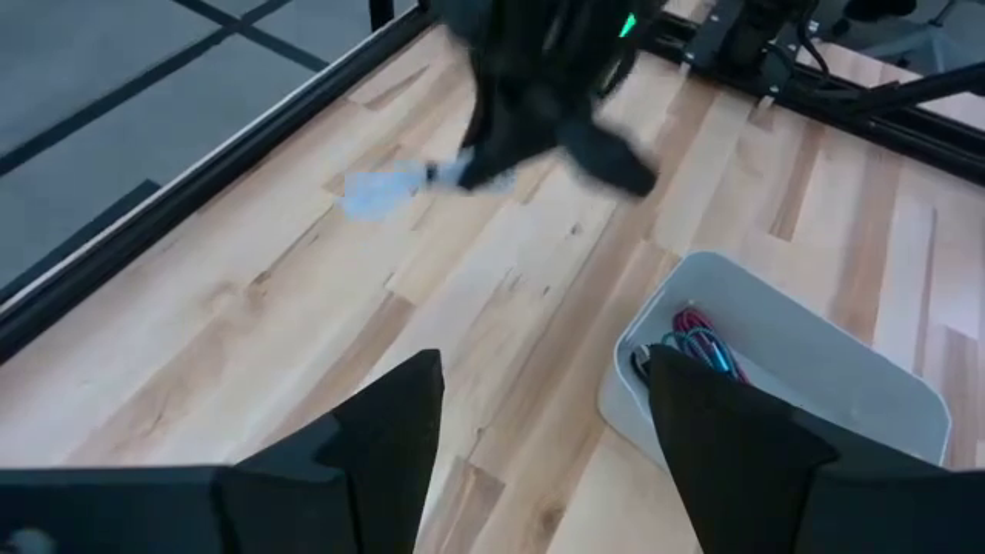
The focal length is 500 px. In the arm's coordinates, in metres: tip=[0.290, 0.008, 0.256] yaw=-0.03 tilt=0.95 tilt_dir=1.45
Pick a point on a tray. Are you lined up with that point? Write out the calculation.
Tray: at (862, 362)
Going straight down, the gripper lands at: (464, 536)
Offset right in the image ≈ 0.270 m
Offset up in the image ≈ 0.104 m
Image right, in the arm's axes = (cos(yaw), sin(yaw)) = (cos(-0.03), sin(-0.03)) = (1.000, -0.030)
Image up, in the arm's axes = (-sin(yaw), cos(yaw)) = (0.030, 1.000)
Move = offset right × image right + offset up × image up = 0.270 × (1.000, -0.030) + 0.104 × (0.030, 1.000) = (0.273, 0.096) m
Target = tip + move = (0.290, 0.008) + (0.273, 0.096) = (0.563, 0.104) m
Distance to move = √(0.273² + 0.096²) = 0.289 m
Lined up (within 0.02 m)? 0.289 ≥ 0.02, so no
